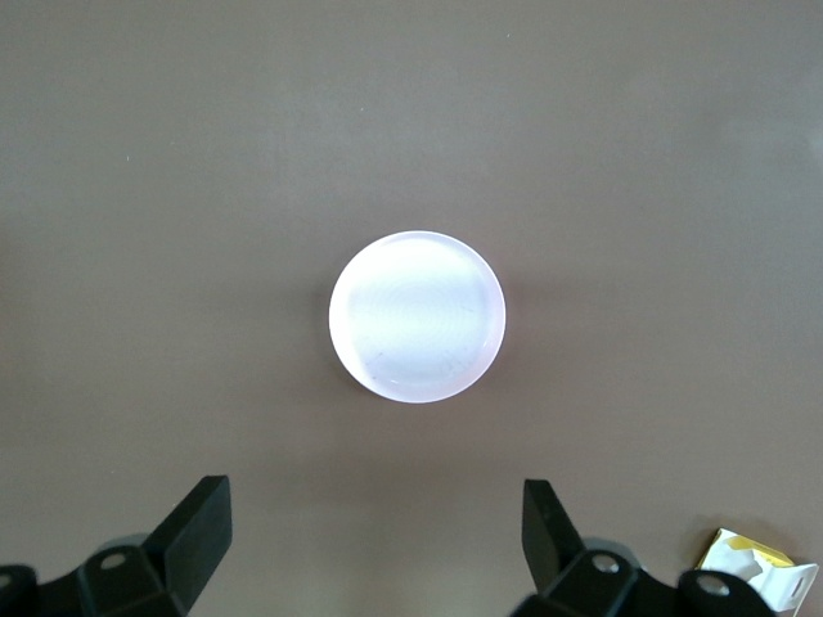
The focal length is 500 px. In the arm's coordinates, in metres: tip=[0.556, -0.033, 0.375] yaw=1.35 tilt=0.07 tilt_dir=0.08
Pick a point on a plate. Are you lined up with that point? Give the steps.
Plate: at (418, 305)
Spot straight below the gripper: (393, 303)
Offset right in the image ~ 0.027 m
Offset up in the image ~ -0.002 m
Image right, in the arm's axes = (cos(yaw), sin(yaw)) = (cos(1.35), sin(1.35)) = (0.219, 0.976)
Image up, in the arm's axes = (-sin(yaw), cos(yaw)) = (-0.976, 0.219)
Move = offset right * image right + offset up * image up = 0.027 * (0.219, 0.976) + (-0.002) * (-0.976, 0.219) = (0.008, 0.026) m
Target = tip + move = (0.556, -0.033) + (0.008, 0.026) = (0.564, -0.007) m
Length of the move = sqrt(0.008**2 + 0.026**2) = 0.027 m
Lined up (within 0.02 m)? 0.027 >= 0.02, so no
